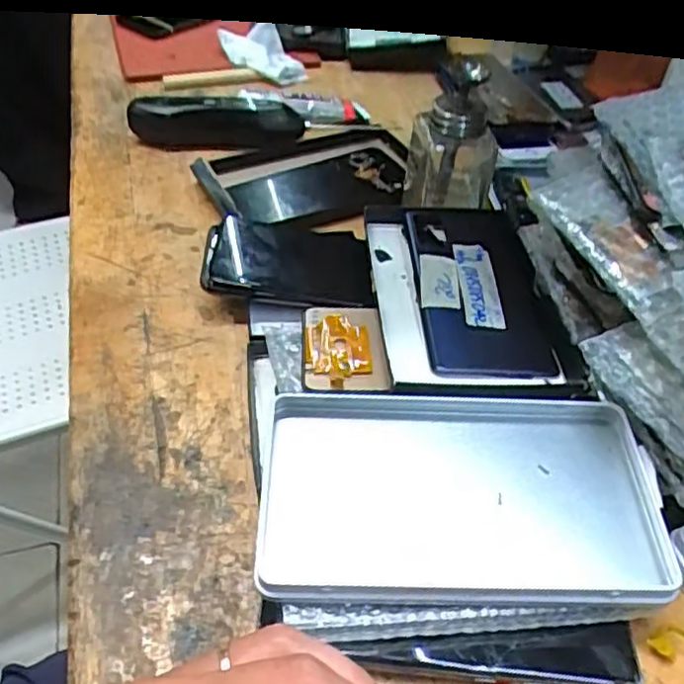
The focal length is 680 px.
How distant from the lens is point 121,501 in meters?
0.347

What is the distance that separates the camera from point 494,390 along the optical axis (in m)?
0.348

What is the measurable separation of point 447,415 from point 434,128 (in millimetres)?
193

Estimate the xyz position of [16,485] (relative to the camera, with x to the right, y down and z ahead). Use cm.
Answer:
(-53.1, 23.4, 110.8)

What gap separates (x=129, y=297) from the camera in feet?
1.475

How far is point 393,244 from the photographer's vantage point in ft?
1.491

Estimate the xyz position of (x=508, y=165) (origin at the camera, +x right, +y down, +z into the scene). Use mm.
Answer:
(128, -136, 522)

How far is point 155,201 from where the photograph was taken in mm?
517

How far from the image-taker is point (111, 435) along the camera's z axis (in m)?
0.374

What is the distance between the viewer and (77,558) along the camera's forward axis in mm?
325

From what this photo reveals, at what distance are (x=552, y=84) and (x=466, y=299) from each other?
30.5 cm

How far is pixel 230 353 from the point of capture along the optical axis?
0.421 m

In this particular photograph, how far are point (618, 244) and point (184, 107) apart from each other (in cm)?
33.0

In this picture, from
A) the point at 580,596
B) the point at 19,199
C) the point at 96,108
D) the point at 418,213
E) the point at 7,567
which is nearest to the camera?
the point at 580,596

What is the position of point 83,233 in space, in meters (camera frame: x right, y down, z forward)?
(-0.185, -0.077, 0.486)

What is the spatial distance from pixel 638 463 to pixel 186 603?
22.5 cm

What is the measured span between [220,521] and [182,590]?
0.038 meters

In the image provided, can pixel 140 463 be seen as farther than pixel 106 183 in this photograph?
No

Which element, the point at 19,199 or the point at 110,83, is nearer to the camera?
the point at 110,83

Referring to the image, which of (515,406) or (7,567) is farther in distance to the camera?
(7,567)

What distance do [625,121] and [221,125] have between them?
36.2cm

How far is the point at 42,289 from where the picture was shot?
33.08 inches

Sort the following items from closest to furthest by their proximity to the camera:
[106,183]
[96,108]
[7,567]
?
1. [106,183]
2. [96,108]
3. [7,567]
